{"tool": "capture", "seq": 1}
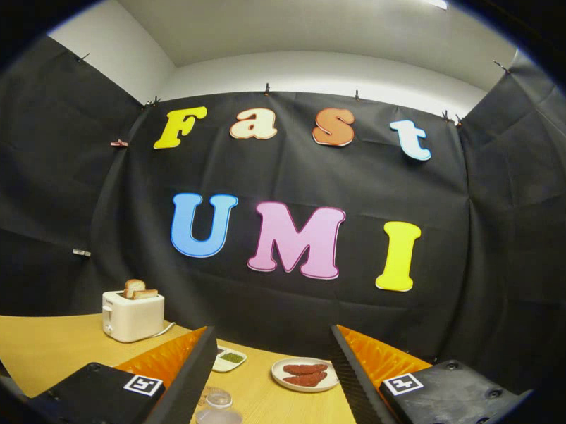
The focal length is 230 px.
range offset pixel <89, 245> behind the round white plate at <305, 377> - 20.9 in
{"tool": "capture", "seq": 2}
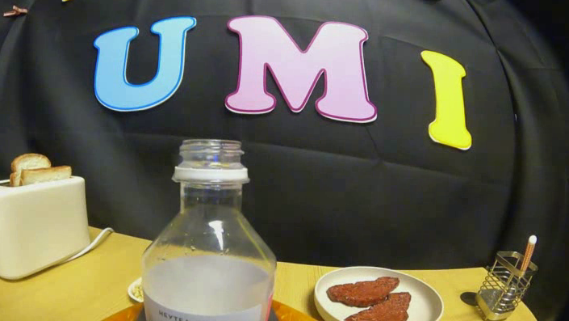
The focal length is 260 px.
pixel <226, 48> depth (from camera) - 22.2 in
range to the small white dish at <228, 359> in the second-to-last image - 18.3 in
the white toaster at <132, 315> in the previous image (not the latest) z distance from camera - 19.6 in
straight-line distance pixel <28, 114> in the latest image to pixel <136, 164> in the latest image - 20.5 in
